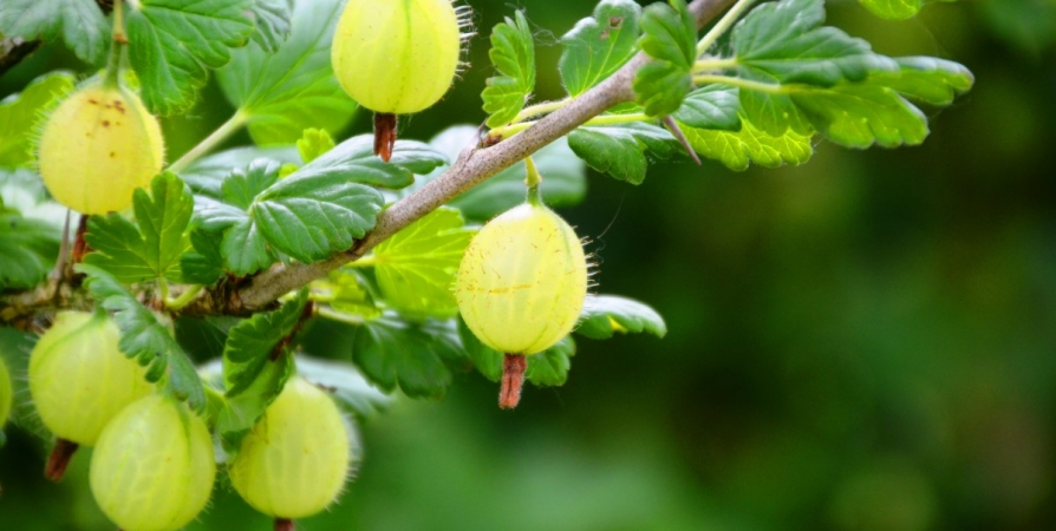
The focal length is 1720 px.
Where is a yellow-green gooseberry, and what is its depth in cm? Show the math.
Position in the image: (80, 381)
Edge pixels: (59, 478), (93, 313)
Size in pixels = sqrt((93 - 59)^2 + (478 - 313)^2) = 168 px
True size ≈ 2.4 cm
Distance = focal length * true size / size in pixels = 1720 * 2.4 / 168 = 24.6 cm
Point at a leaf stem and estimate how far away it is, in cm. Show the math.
Position in the image: (742, 84)
Edge pixels: (693, 77), (788, 90)
Size in pixels = sqrt((788 - 693)^2 + (90 - 77)^2) = 96 px
True size ≈ 1.2 cm
Distance = focal length * true size / size in pixels = 1720 * 1.2 / 96 = 21.5 cm
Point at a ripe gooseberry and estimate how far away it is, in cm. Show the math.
Position in the image: (521, 287)
Edge pixels: (504, 407), (533, 166)
Size in pixels = sqrt((533 - 504)^2 + (407 - 166)^2) = 243 px
True size ≈ 3.2 cm
Distance = focal length * true size / size in pixels = 1720 * 3.2 / 243 = 22.7 cm
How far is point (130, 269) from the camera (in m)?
0.249
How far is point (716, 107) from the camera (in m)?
0.221
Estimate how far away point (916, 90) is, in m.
0.212
